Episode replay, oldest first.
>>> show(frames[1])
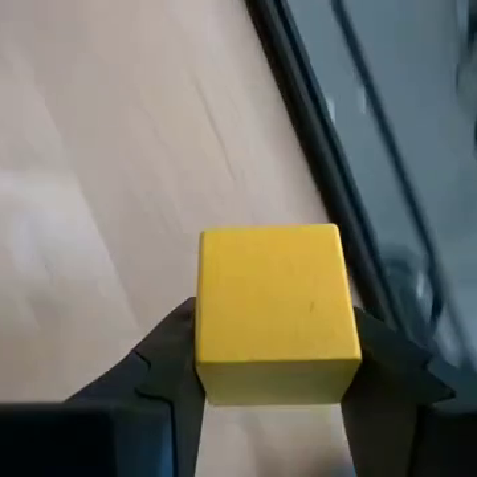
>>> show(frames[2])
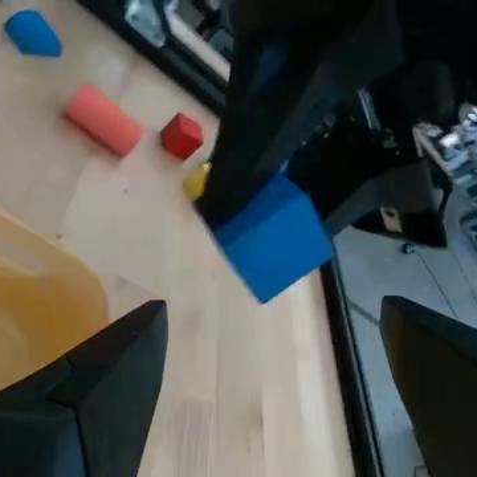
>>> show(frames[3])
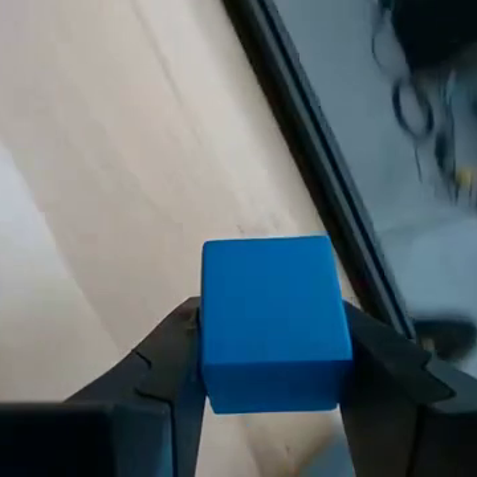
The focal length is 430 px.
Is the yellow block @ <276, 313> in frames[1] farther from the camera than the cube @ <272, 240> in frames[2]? no
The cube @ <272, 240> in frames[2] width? 1.2 in
